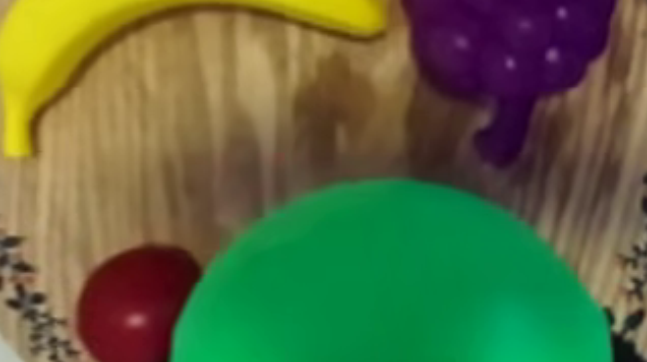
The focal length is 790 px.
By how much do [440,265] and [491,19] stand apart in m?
0.15

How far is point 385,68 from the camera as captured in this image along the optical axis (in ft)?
0.94

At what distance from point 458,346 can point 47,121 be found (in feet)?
0.83

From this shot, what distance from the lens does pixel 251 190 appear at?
0.993 ft

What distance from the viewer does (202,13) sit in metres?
0.29

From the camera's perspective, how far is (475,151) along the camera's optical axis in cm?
27.4

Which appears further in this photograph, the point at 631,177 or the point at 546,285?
the point at 631,177

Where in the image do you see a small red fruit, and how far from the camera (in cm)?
[137, 310], 26.8 cm

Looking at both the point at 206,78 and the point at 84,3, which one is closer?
the point at 84,3

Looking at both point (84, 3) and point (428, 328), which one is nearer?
point (428, 328)

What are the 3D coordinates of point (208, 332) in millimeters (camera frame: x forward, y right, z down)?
(107, -16, 21)

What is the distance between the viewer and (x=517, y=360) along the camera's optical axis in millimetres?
98

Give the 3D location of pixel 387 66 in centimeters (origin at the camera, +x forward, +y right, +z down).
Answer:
(28.8, 2.3, -4.2)

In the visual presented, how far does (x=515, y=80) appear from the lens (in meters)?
0.24

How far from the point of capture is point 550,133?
0.28 m

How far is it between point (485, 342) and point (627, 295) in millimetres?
203

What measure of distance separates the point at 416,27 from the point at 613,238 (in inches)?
4.28

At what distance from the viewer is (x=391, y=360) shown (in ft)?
0.32
